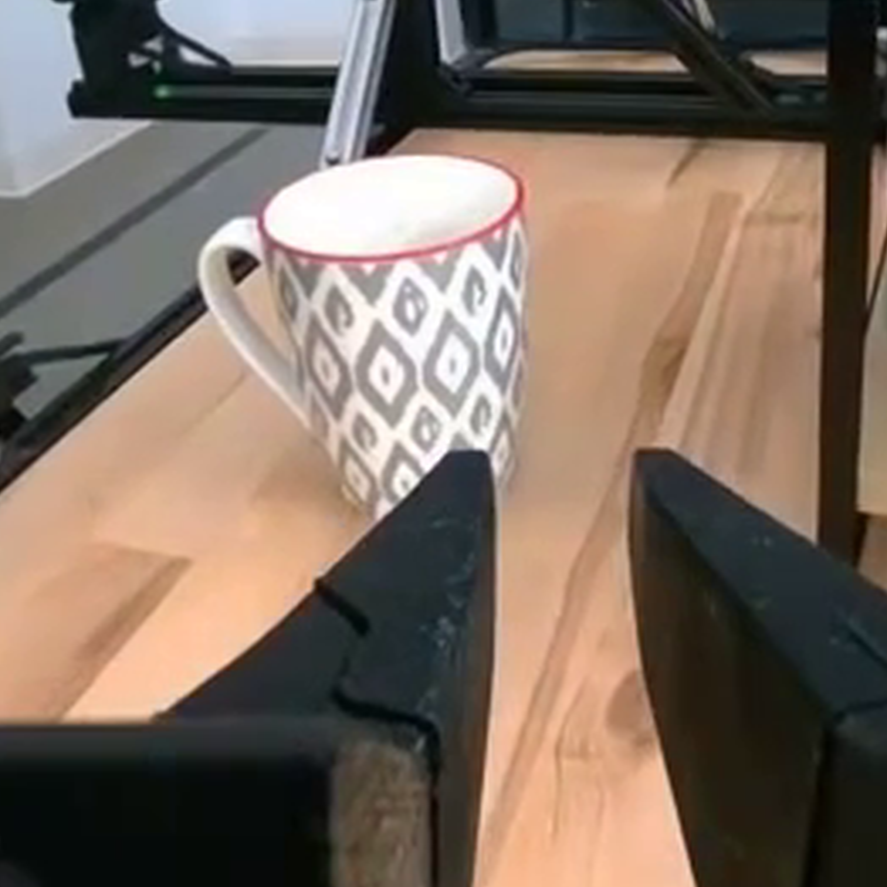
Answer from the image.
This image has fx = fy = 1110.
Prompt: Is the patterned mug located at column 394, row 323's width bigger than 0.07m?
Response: Yep.

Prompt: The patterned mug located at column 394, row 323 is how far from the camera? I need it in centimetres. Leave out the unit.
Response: 32.4

